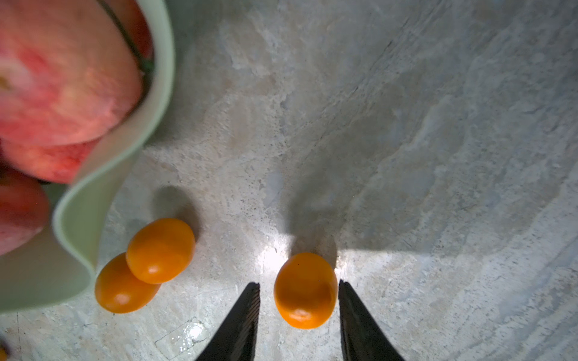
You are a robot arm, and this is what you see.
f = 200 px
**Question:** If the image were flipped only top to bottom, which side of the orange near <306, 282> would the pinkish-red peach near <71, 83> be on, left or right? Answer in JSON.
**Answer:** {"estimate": "left"}

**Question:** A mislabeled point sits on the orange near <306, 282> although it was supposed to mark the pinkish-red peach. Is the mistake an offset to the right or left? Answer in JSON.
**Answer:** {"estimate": "right"}

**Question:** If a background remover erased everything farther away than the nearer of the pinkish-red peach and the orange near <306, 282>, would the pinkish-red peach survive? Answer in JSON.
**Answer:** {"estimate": "yes"}

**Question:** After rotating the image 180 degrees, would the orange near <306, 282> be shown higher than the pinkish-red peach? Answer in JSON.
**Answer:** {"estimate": "yes"}

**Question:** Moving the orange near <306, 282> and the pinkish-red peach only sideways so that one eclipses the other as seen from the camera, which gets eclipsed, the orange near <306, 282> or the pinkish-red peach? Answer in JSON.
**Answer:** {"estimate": "the orange"}

